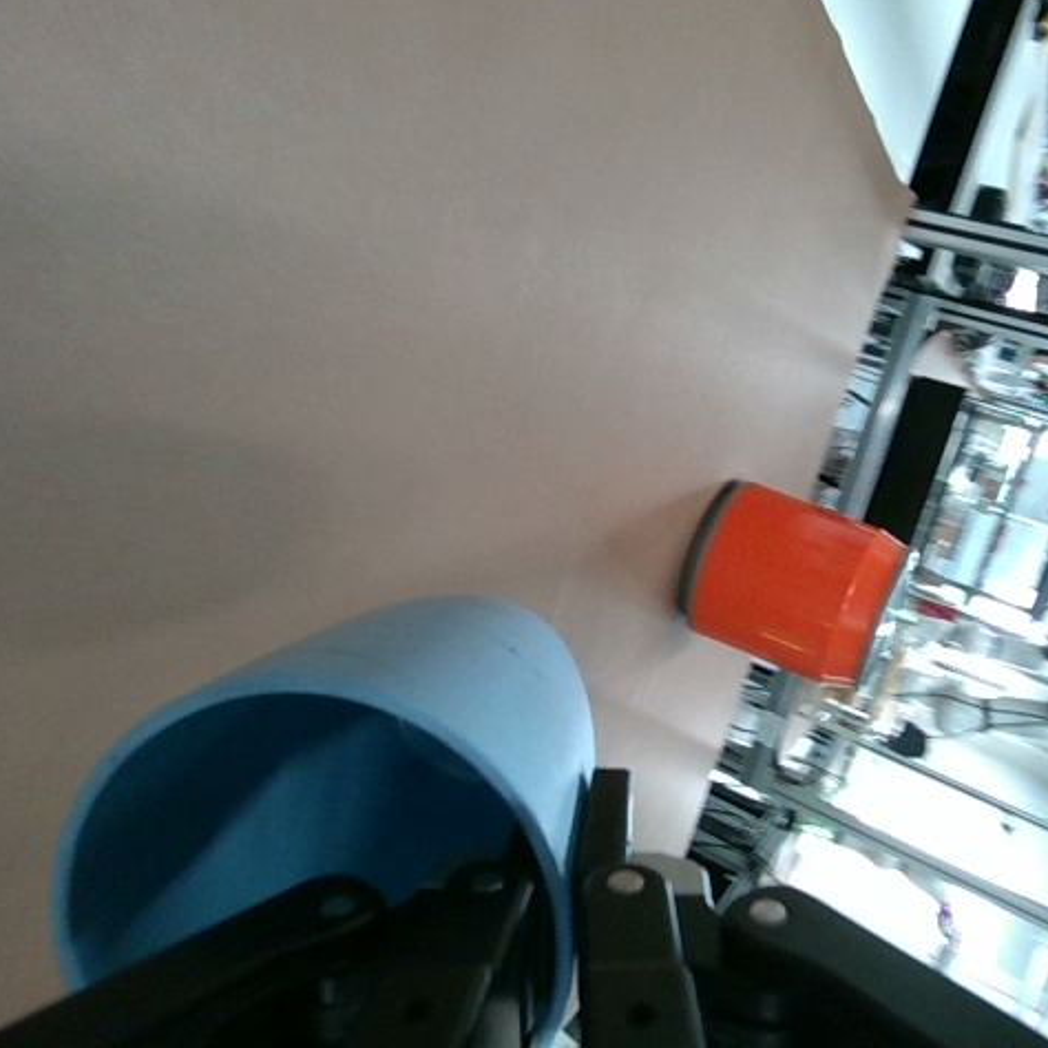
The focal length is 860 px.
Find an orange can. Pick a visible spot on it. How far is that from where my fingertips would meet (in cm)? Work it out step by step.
Where the fingertips would meet: at (578, 850), depth: about 16.4 cm
Orange can: at (786, 582), depth: about 85.2 cm
Ahead = object depth - fingertip depth = 85.2 - 16.4 = 68.8 cm
Right of the fingertips: about 16.2 cm
Down from the fingertips: about -0.7 cm
Straight-line distance = sqrt(ahead^2 + right^2 + down^2) = sqrt(68.8^2 + 16.2^2 + (-0.7)^2) = 70.7 cm
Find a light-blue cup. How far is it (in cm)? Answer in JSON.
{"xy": [383, 750], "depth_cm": 21.4}
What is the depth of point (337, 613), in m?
0.43
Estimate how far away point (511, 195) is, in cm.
43.7
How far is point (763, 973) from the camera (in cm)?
10.5
